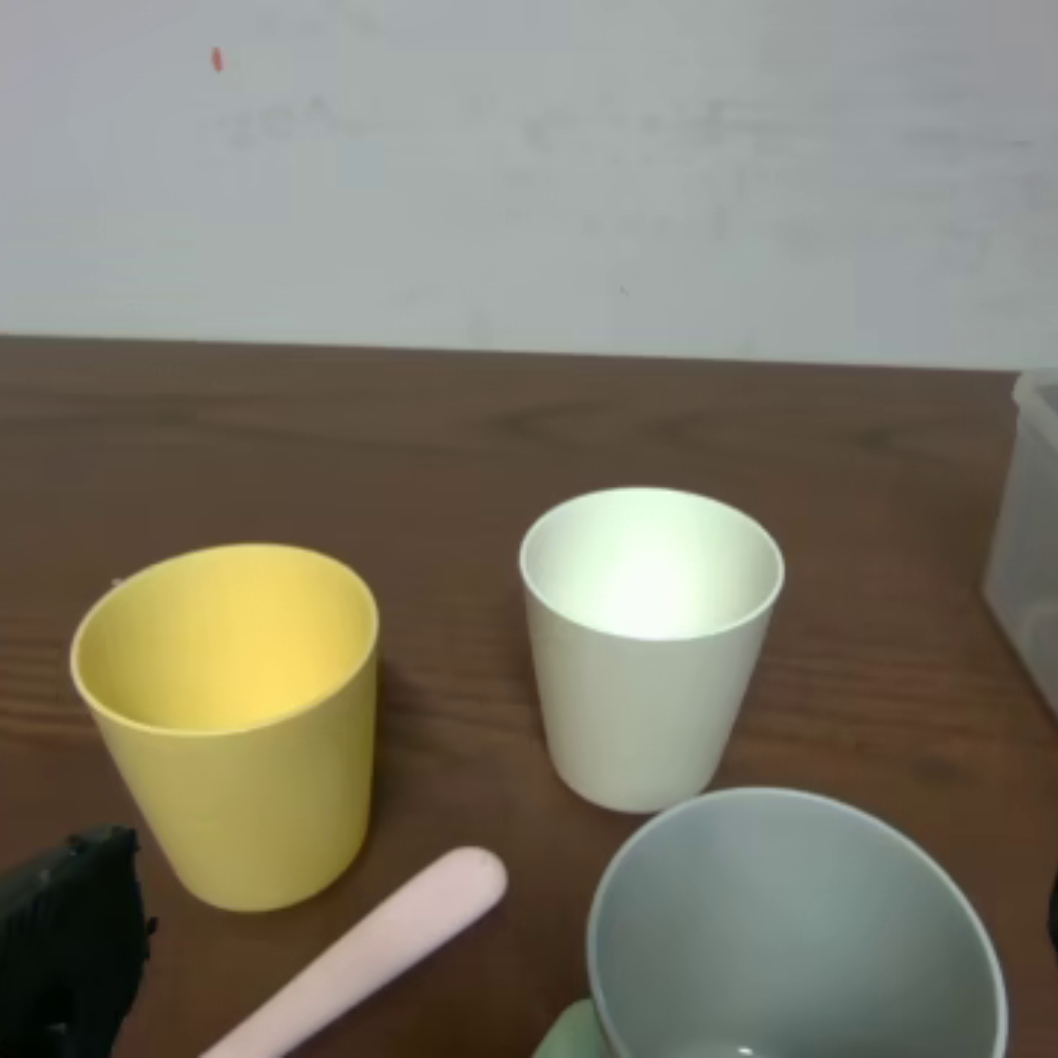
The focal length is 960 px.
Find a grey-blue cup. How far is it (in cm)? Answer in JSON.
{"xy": [786, 936], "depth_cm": 21.9}
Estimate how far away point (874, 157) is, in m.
0.529
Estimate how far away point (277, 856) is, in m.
0.254
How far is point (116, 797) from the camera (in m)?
0.304
